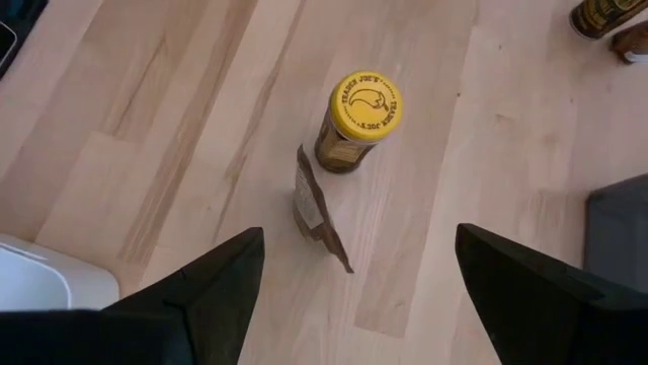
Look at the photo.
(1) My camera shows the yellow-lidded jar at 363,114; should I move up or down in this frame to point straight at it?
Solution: up
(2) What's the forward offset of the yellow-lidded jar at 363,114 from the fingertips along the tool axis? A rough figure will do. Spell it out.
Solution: twelve centimetres
